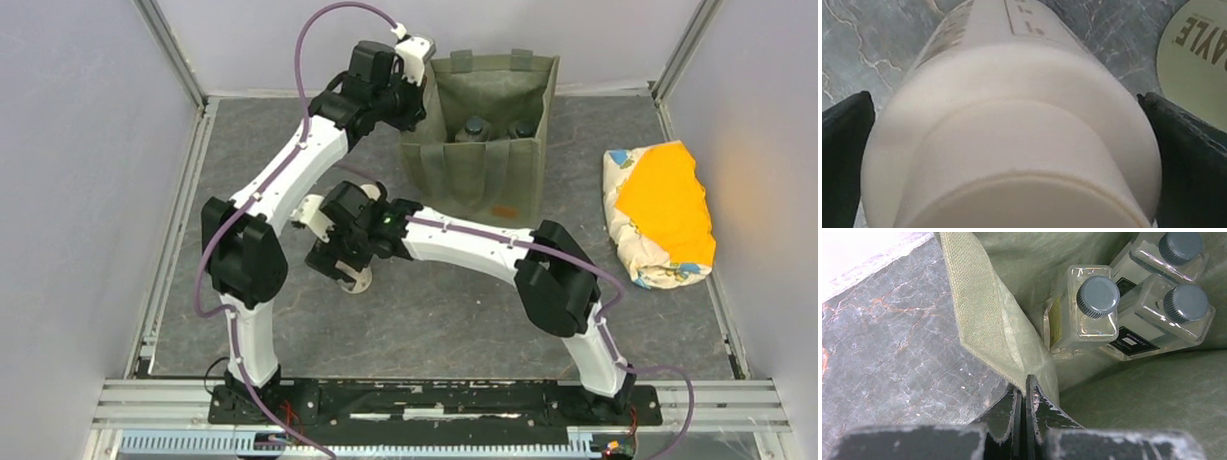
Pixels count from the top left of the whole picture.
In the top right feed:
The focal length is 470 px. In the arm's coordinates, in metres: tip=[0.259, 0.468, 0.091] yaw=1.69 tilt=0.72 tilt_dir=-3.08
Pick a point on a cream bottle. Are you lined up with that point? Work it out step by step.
Cream bottle: at (1015, 163)
Going straight down, the gripper lands at: (1002, 108)
Offset right in the image ≈ -0.001 m
Offset up in the image ≈ 0.013 m, ignoring height (the point only appears below the landing spot because of the viewpoint)
Image right, in the arm's axes = (cos(yaw), sin(yaw)) = (cos(1.69), sin(1.69)) = (-0.119, 0.993)
Image up, in the arm's axes = (-sin(yaw), cos(yaw)) = (-0.993, -0.119)
Move = offset right * image right + offset up * image up = -0.001 * (-0.119, 0.993) + 0.013 * (-0.993, -0.119) = (-0.013, -0.003) m
Goal = tip + move = (0.259, 0.468) + (-0.013, -0.003) = (0.246, 0.465) m
Length of the move = sqrt((-0.013)^2 + (-0.003)^2) = 0.013 m
Lined up (within 0.02 m)? 0.013 < 0.02, so yes
